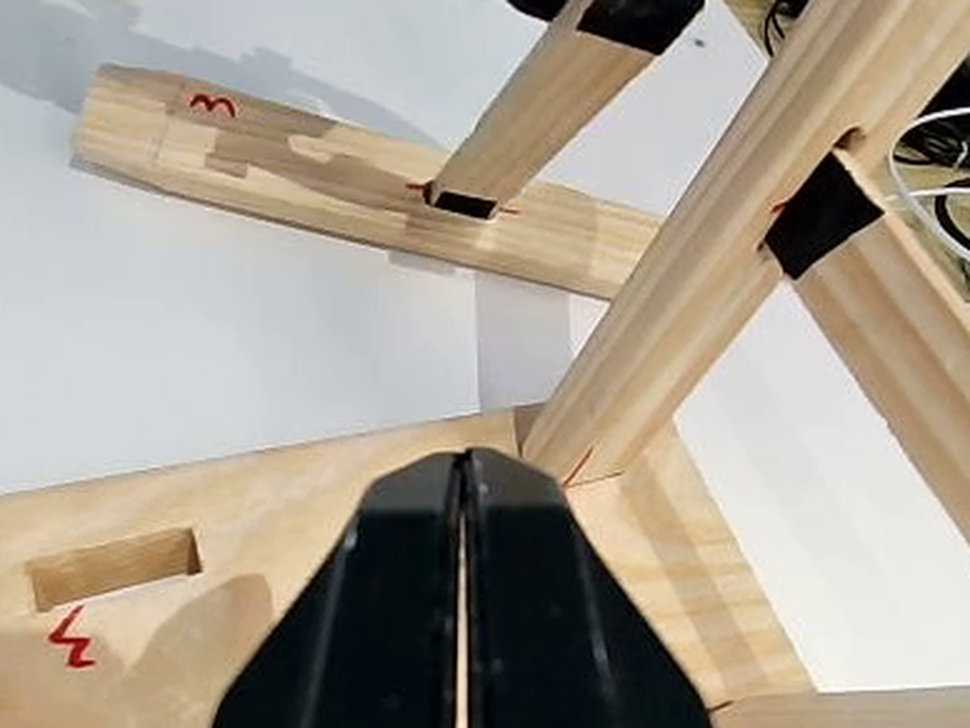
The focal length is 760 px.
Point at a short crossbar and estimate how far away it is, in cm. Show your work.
Location: (541, 91)
Endpoints: (522, 58), (596, 113)
Size in the image = √((596 - 522)² + (113 - 58)²) = 92 px
Actual size ≈ 2.8 cm
Distance = focal length × actual size / size in the image = 760 × 2.8 / 92 = 23.1 cm
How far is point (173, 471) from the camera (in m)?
0.19
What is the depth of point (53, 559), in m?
0.17
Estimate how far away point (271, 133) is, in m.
0.27
